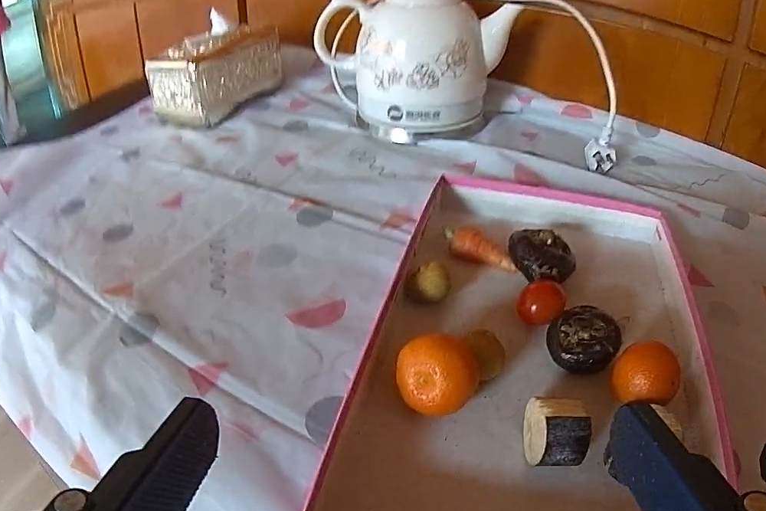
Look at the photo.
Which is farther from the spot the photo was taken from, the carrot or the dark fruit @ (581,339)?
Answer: the carrot
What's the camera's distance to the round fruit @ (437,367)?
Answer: 21.4 centimeters
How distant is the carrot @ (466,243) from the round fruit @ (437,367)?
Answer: 12.6 centimeters
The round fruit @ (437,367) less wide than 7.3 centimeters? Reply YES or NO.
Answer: YES
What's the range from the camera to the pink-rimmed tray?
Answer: 19.1 centimeters
